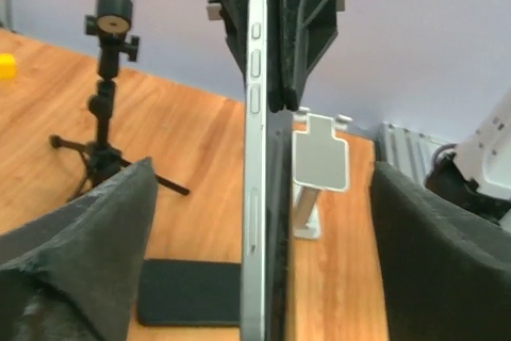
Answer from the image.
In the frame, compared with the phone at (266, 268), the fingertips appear higher.
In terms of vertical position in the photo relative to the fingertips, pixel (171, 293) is further down.
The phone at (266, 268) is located 3.1 cm from the end effector's fingertips.
